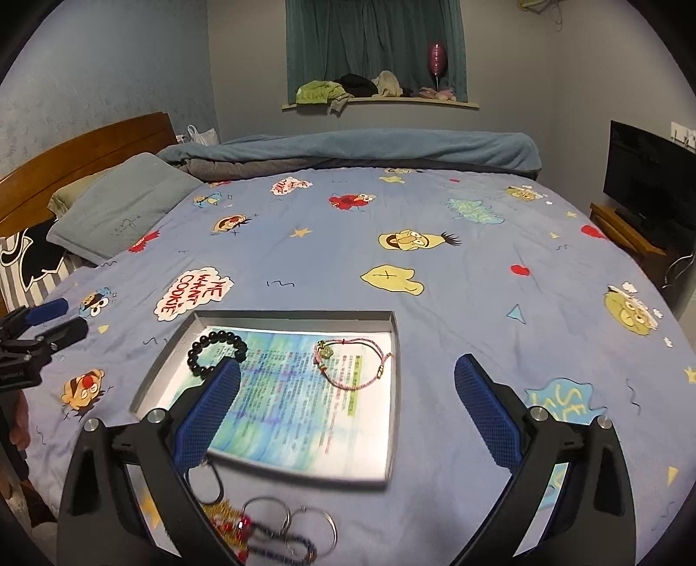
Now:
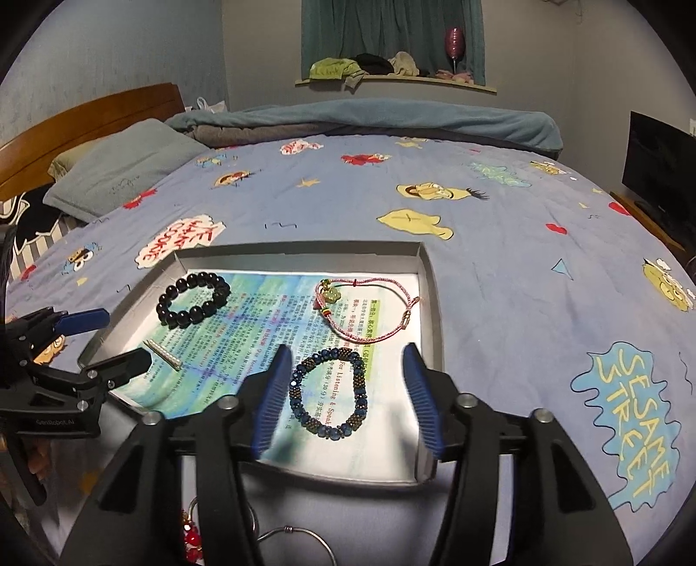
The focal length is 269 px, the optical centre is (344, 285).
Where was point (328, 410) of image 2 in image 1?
[328, 437]
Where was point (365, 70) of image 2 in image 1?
[350, 93]
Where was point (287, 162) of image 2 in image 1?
[280, 205]
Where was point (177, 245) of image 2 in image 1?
[191, 299]
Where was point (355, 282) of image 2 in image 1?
[343, 341]
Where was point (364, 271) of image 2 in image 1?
[350, 331]
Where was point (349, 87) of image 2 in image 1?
[335, 111]
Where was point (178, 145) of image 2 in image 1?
[173, 181]
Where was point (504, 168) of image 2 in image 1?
[480, 202]
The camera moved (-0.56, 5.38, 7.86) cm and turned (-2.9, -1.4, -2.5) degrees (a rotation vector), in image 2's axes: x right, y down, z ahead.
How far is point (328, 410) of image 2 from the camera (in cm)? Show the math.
In image 1: (328, 437)
Lens distortion: too large to triangulate
Depth ≈ 15.3 cm
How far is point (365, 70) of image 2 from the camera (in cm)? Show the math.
In image 1: (350, 93)
Lens distortion: too large to triangulate
Depth ≈ 160.2 cm
